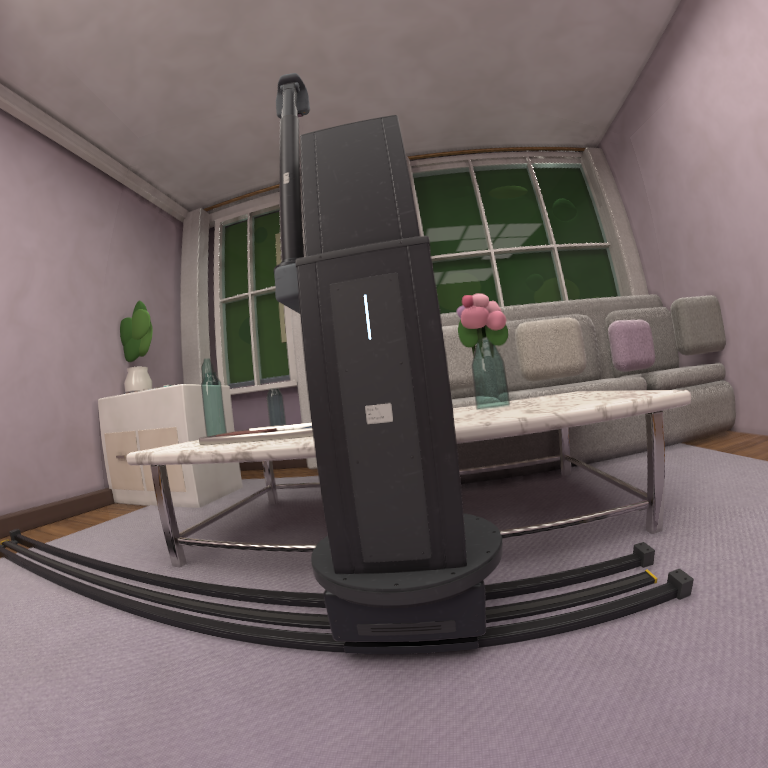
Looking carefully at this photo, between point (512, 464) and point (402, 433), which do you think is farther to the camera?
point (512, 464)

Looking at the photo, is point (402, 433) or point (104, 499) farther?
point (104, 499)

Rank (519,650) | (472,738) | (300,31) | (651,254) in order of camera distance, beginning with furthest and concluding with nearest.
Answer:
(651,254)
(300,31)
(519,650)
(472,738)

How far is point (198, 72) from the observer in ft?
5.486

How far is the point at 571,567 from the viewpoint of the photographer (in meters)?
0.882

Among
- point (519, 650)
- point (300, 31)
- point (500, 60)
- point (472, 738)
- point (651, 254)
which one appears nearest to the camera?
point (472, 738)

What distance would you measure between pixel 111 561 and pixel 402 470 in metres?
1.428

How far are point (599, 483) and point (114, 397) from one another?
124.36 inches

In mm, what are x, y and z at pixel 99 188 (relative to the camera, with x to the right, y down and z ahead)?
(-2527, -1736, 2206)

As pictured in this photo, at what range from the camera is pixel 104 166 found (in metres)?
2.128

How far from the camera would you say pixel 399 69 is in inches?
79.82

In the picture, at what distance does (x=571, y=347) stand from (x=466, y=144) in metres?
2.443

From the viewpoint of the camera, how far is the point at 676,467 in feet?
4.797

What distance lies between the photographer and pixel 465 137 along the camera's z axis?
2.948 meters

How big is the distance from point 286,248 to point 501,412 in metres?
0.907

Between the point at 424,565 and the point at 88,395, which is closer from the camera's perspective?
the point at 424,565

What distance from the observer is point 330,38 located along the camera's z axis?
1652 millimetres

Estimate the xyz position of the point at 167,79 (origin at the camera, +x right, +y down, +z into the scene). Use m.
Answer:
(-1.554, -2.185, 1.628)

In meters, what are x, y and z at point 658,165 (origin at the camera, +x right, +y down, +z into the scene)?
(2.321, -1.848, 2.065)

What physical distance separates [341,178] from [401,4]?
6.906ft

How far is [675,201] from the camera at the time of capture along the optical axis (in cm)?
202.0

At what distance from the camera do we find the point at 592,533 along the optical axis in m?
1.063

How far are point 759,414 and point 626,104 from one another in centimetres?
286.2
